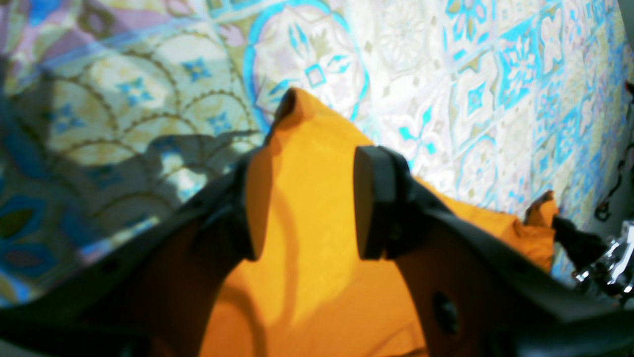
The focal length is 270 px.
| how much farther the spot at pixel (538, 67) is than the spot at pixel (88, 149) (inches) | 8.5 |
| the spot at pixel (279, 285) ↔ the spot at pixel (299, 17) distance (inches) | 6.9 |
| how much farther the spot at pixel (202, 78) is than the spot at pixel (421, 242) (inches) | 2.1 |
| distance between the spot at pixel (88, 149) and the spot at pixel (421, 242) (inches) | 5.6 |
